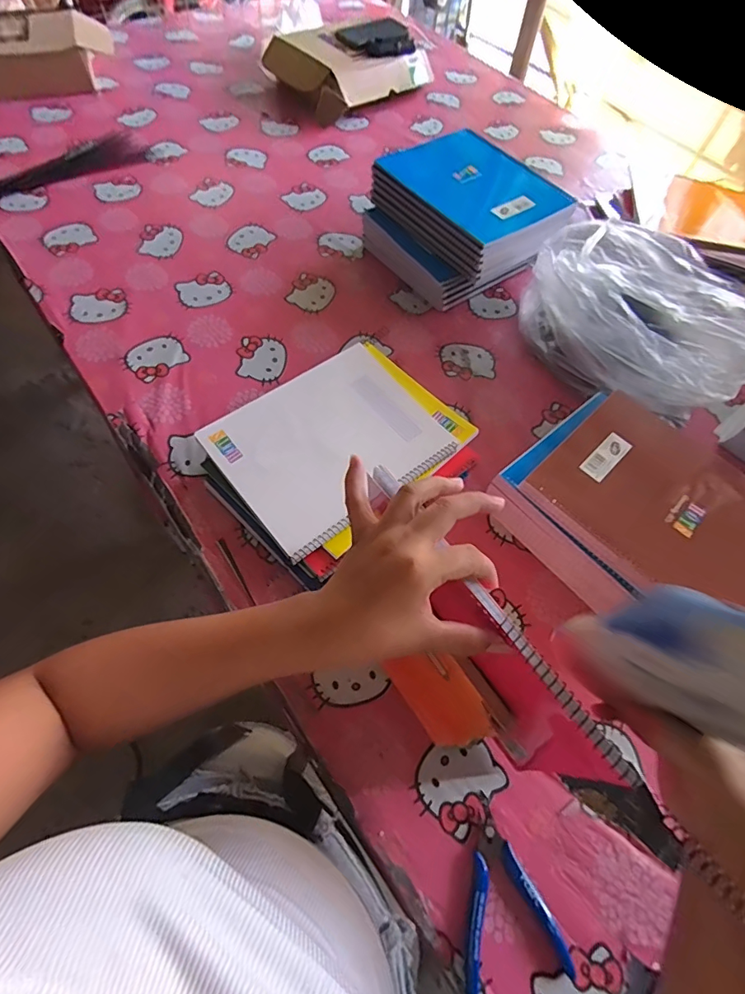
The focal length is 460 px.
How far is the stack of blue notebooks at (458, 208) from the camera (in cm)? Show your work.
Endpoints: (391, 152), (524, 269)
Real span ≈ 28.7 cm
Apparent span = √((524 - 391)² + (269 - 152)²) = 177 px
Depth = focal length × real span / apparent span = 460 × 28.7 / 177 = 74.6 cm
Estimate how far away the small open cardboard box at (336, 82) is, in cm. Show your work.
Endpoints: (271, 75), (426, 52)
Real span ≈ 34.9 cm
Apparent span = √((426 - 271)² + (75 - 52)²) = 157 px
Depth = focal length × real span / apparent span = 460 × 34.9 / 157 = 102.3 cm
